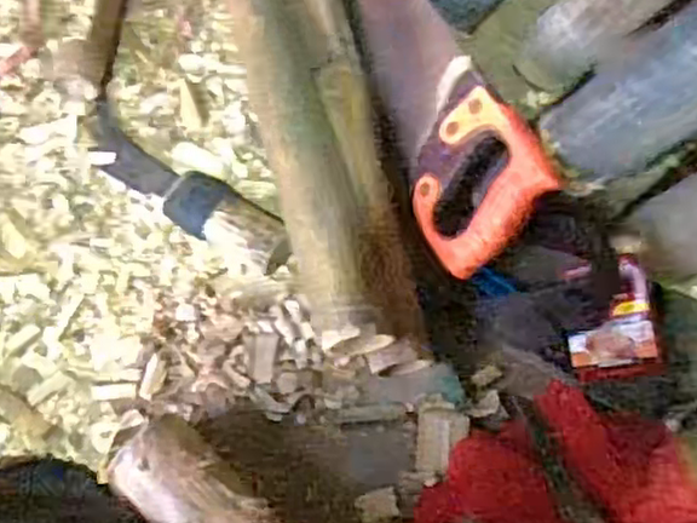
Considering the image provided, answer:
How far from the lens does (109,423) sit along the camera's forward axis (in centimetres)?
62.0

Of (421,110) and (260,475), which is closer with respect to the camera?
(260,475)

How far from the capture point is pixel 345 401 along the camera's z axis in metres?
0.647

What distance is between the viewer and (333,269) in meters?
0.599

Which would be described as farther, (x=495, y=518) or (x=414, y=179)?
(x=414, y=179)

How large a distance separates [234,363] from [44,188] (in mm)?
233

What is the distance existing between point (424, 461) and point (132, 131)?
0.375 metres

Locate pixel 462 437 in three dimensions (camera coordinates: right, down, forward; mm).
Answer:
(83, 132, 649)

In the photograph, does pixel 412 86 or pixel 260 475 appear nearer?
pixel 260 475

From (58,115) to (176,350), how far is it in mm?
248

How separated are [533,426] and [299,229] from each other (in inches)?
9.08

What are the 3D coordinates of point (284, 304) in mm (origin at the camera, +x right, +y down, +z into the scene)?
(-54, 35, 668)

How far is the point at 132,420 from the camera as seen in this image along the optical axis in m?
0.624

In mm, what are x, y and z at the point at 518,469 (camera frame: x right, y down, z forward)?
(121, 152, 642)

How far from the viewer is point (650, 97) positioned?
0.555 m

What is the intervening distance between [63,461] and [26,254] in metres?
0.178

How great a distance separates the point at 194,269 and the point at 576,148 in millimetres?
310

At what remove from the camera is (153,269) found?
2.201 ft

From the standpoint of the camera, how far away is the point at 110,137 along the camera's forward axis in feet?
2.329

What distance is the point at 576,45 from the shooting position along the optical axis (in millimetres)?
698

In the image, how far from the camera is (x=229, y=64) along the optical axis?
76.1 cm
